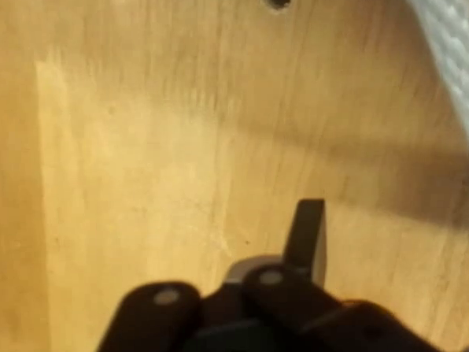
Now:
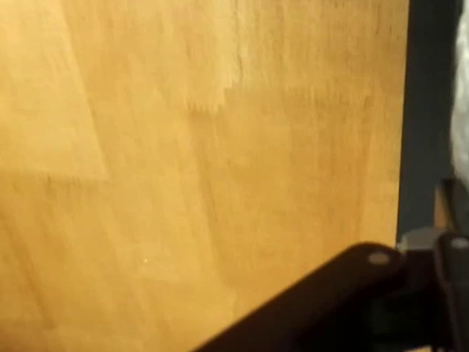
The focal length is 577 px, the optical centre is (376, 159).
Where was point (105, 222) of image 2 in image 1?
out of view
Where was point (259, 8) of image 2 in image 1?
out of view
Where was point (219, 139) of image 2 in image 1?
out of view
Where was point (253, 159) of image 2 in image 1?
out of view
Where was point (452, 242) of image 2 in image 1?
on the gripper
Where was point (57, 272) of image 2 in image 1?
out of view
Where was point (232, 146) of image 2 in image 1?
out of view
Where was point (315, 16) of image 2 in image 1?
out of view
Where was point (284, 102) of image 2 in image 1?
out of view
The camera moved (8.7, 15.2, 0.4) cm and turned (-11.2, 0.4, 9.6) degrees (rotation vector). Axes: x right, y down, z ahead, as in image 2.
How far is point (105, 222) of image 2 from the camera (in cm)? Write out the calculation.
Same point in image 1: out of view, so can't triangulate
Depth by eye ≈ 36.8 cm
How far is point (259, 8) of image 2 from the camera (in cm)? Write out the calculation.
Same point in image 1: out of view, so can't triangulate
Depth by eye ≈ 26.7 cm
